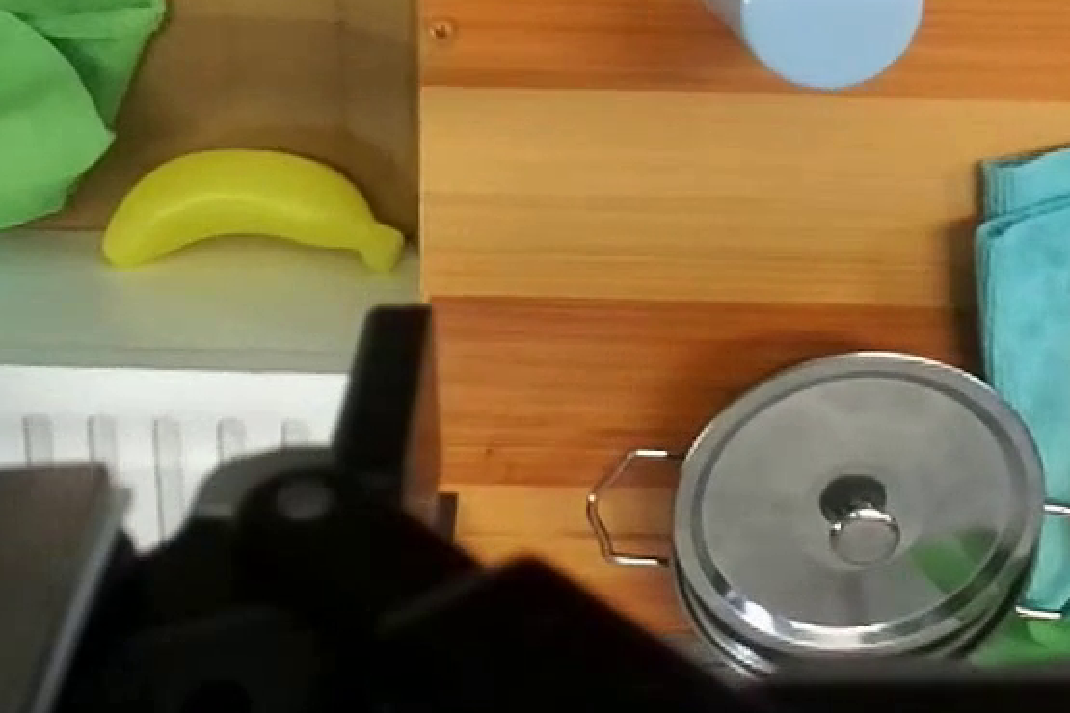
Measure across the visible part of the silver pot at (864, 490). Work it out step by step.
True size ≈ 10.6 cm
Opposite edges: (677, 586), (1036, 449)
Size in the image = √((1036 - 677)² + (586 - 449)²) = 384 px
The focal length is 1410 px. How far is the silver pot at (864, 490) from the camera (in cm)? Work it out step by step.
Depth = focal length × true size / size in the image = 1410 × 10.6 / 384 = 38.9 cm
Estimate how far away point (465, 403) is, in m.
0.400
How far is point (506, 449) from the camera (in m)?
0.405
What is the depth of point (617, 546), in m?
0.417
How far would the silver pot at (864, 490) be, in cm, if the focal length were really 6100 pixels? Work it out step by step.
Depth = focal length × true size / size in the image = 6100 × 10.6 / 384 = 168.4 cm
